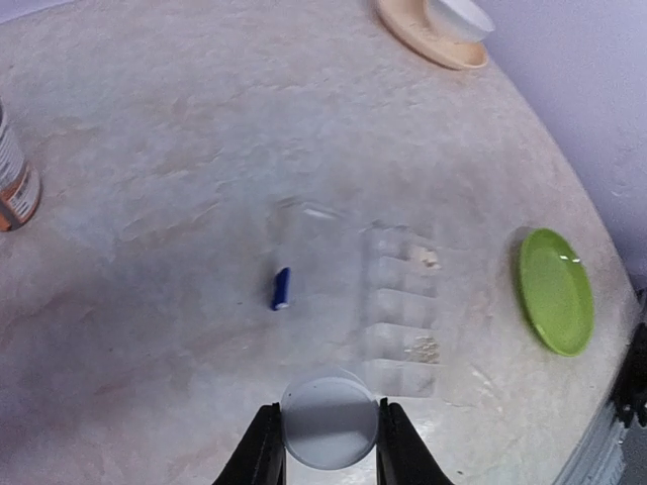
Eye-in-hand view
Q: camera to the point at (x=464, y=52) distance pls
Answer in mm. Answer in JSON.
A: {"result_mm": 486}
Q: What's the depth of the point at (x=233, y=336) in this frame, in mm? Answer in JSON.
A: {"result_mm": 218}
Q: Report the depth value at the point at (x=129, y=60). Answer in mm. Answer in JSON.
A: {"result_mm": 270}
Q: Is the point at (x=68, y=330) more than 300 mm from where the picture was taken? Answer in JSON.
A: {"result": false}
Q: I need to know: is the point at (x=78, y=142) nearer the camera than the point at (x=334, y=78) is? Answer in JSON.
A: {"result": true}
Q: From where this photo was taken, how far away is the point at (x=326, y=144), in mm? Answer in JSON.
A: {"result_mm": 309}
